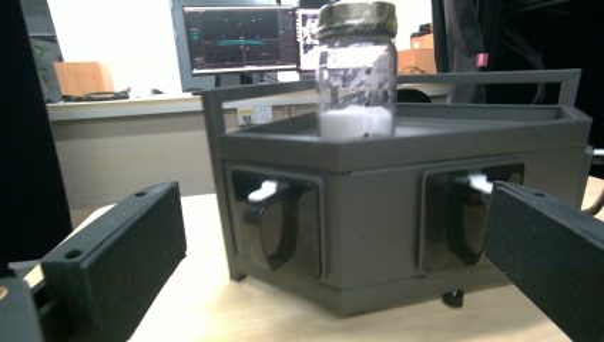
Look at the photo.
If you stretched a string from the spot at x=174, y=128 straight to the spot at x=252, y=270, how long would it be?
Around 1.442 m
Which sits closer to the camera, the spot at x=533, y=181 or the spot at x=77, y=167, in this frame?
The spot at x=533, y=181
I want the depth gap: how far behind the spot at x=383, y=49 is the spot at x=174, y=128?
Around 1.325 m
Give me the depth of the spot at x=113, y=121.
Around 1.404 m
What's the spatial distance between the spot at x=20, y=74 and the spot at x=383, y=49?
Around 1.288 m
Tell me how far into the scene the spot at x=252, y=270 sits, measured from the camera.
Around 0.222 m
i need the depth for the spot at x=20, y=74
Around 1.002 m
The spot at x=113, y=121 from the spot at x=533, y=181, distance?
Around 1.593 m
